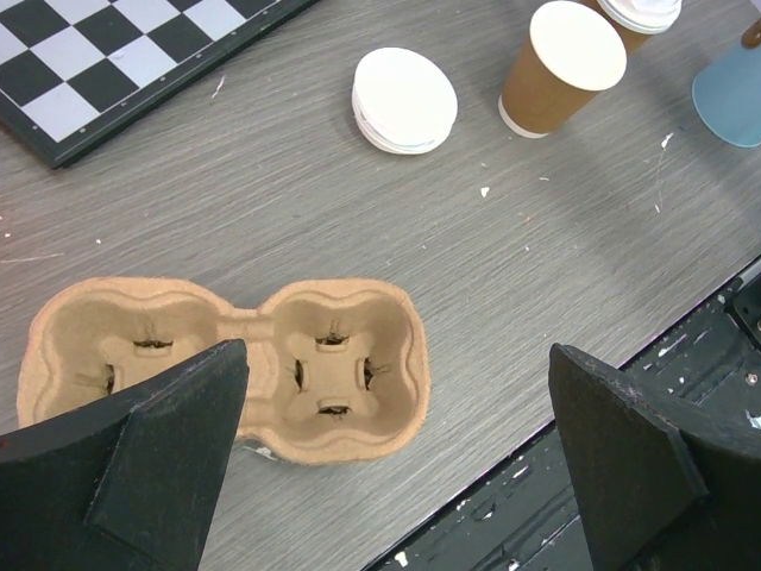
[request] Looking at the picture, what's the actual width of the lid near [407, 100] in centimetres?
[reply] 9.1 cm
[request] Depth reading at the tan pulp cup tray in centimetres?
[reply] 32.9 cm
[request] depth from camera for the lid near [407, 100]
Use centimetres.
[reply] 43.0 cm
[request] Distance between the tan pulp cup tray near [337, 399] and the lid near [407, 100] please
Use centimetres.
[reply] 25.4 cm
